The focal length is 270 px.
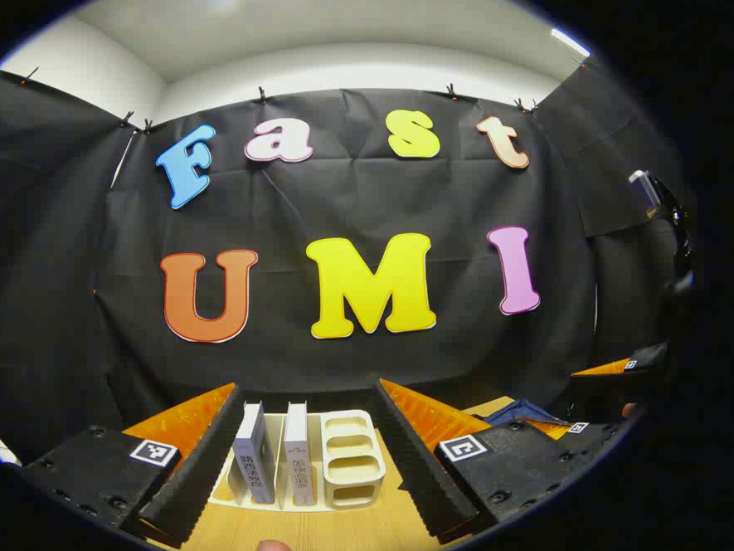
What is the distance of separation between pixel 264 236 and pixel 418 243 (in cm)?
43.3

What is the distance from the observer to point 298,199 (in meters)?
0.721

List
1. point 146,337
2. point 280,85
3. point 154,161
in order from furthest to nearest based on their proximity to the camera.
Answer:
point 280,85
point 154,161
point 146,337

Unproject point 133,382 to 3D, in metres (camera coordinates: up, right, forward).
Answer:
(-0.387, -0.679, 0.490)

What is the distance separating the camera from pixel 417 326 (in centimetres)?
69.8

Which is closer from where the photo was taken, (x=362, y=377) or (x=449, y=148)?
(x=362, y=377)

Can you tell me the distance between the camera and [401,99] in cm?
86.7

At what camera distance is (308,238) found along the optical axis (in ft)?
2.280

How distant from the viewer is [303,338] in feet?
2.109

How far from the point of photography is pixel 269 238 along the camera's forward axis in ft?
2.228

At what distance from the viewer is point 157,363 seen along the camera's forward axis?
53.0 cm

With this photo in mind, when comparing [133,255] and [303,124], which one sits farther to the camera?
[303,124]

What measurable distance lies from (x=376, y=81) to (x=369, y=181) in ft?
2.627

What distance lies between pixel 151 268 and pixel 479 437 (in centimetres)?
84.3

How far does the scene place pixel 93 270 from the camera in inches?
18.99

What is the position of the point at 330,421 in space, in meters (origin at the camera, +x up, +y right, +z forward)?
(-0.324, -0.055, 0.436)

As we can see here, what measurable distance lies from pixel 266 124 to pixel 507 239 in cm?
95.5

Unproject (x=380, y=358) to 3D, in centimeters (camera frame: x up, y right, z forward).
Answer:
(-24.6, 4.2, 66.6)

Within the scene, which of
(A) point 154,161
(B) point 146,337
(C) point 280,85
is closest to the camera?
(B) point 146,337

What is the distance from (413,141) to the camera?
82.2 cm

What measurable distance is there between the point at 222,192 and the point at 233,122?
0.398 m

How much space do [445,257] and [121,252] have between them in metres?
0.995
